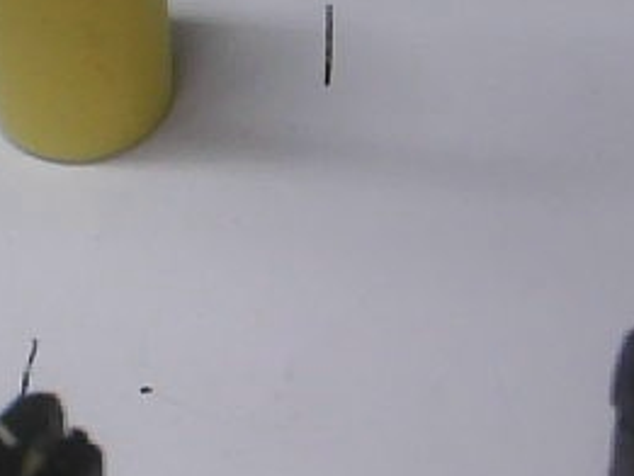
Question: Is the camera more than 20 centimetres away from the spot at pixel (202,248)? Reply YES or NO.
Answer: YES.

Question: In this picture, how far from the camera is the spot at pixel (419,176)? (in cm)
Answer: 39.8 centimetres.

Question: Between the spot at pixel (202,248) and the spot at pixel (482,241), what's the distance? (in cm)
Answer: 8.9 centimetres.

Question: Tell me the distance from the viewpoint to the spot at pixel (518,418). (in cm)
Answer: 35.4 centimetres.

Question: Camera distance of the spot at pixel (440,326)? (in cm)
Answer: 36.8 centimetres.

Question: What depth would a depth sensor at the camera report for the spot at pixel (482,241)? (in cm)
Answer: 38.5 centimetres.

Question: how far the spot at pixel (518,418) from the spot at pixel (81,6)
(in cm)
Answer: 17.2 centimetres.

